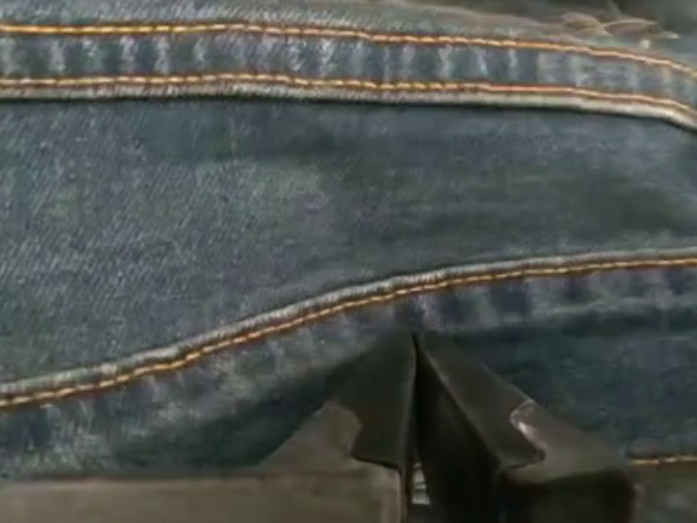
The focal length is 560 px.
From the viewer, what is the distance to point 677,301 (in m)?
0.123

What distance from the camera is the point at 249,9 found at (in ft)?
0.379

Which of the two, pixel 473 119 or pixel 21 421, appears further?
pixel 473 119

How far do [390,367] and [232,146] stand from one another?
56mm

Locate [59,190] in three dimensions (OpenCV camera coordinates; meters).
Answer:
(-0.053, -0.013, 0.104)

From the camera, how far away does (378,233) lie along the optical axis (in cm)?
11.6

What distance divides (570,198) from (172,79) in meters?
0.088

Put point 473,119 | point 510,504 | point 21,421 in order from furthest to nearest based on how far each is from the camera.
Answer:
point 473,119
point 21,421
point 510,504

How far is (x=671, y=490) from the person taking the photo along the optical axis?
0.113 feet

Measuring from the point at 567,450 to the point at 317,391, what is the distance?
0.052 meters

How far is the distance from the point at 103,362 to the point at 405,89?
0.080 meters

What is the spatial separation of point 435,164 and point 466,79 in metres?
0.021

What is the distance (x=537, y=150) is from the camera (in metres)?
0.127

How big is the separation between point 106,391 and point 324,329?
0.039 metres

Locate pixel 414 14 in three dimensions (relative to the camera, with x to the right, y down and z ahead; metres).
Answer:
(0.015, -0.055, 0.124)

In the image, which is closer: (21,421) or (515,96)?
(21,421)

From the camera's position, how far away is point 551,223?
12.2 cm

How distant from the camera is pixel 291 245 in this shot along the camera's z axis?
0.367ft

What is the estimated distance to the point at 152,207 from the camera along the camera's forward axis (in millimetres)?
107

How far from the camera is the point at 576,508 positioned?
1.65 inches

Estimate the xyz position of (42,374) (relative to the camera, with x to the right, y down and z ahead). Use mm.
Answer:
(-50, 19, 93)

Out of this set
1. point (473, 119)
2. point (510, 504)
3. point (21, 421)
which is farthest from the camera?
point (473, 119)
